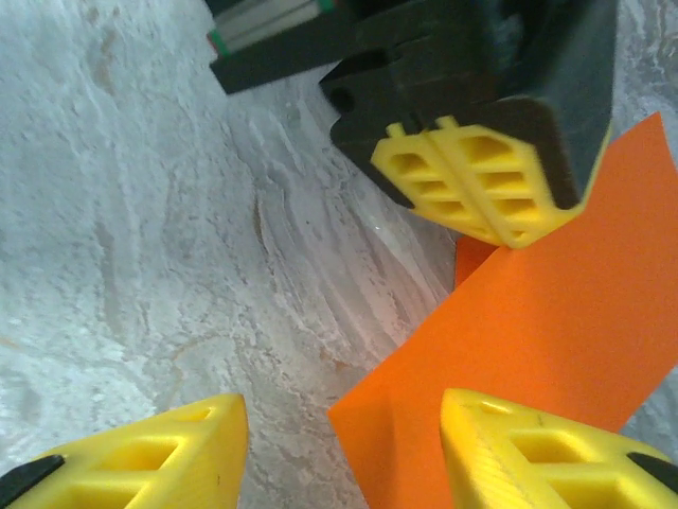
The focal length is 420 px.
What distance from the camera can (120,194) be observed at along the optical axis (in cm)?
15.9

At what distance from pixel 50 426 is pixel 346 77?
138mm

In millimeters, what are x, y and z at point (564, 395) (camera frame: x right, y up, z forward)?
(70, -44, 128)

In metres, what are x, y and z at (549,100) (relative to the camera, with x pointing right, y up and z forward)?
(0.035, 0.026, 0.069)

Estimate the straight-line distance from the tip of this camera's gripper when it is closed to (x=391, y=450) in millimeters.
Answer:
17

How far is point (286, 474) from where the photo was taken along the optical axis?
138mm

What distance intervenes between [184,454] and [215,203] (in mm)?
115

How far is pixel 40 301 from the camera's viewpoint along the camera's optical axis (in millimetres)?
141

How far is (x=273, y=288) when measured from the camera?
158mm

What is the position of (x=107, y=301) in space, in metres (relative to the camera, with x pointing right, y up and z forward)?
(-0.082, -0.016, 0.145)

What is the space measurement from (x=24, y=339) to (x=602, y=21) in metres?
0.185

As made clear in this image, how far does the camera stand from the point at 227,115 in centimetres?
17.9

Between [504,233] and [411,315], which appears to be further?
[411,315]

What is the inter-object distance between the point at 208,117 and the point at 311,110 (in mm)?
46

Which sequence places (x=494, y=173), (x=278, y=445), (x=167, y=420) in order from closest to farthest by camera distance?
1. (x=167, y=420)
2. (x=494, y=173)
3. (x=278, y=445)

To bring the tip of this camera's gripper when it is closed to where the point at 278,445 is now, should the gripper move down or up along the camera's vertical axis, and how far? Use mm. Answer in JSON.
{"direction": "down", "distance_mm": 29}

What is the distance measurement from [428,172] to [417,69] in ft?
0.112

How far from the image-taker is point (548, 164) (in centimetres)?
8.3

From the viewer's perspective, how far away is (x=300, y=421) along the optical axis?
5.67 inches

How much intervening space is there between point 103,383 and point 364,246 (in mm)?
106

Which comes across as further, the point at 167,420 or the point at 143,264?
the point at 143,264

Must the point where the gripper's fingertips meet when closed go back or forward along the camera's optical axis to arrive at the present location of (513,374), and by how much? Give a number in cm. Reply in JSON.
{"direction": "forward", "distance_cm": 2.6}

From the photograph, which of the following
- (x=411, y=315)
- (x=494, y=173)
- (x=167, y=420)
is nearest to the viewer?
(x=167, y=420)

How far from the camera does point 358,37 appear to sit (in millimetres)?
75

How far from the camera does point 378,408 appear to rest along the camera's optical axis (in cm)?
9.6

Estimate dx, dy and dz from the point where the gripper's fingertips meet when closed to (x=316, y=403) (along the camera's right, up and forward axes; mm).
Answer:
(-10, -17, 54)

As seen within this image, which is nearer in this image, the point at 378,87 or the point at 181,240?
the point at 378,87
